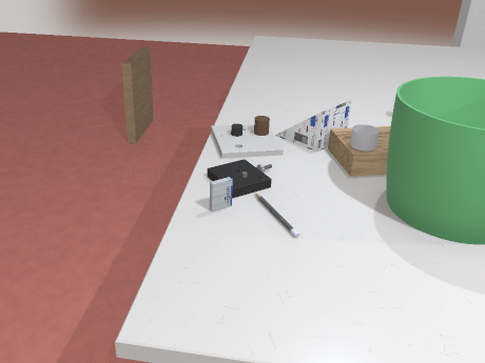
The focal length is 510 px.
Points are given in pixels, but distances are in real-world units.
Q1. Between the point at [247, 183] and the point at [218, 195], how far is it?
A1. Roughly 0.081 meters.

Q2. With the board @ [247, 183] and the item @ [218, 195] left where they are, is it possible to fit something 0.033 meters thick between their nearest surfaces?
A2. Nope.

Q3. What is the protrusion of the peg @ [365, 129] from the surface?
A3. Roughly 0.034 meters.

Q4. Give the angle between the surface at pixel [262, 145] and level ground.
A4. Roughly 1°.

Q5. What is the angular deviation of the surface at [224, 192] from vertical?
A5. Roughly 0°.

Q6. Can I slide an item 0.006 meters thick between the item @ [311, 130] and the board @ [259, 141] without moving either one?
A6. Yep.

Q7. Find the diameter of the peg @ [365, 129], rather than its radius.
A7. Roughly 0.051 meters.

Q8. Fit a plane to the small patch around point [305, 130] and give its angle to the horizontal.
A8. Roughly 90°.

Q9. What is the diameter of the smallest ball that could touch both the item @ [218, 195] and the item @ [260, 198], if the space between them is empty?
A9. Roughly 0.050 meters.

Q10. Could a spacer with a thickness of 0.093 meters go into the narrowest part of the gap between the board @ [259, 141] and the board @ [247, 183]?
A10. Nope.

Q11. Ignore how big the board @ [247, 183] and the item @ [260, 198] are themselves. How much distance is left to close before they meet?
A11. Roughly 0.007 meters.

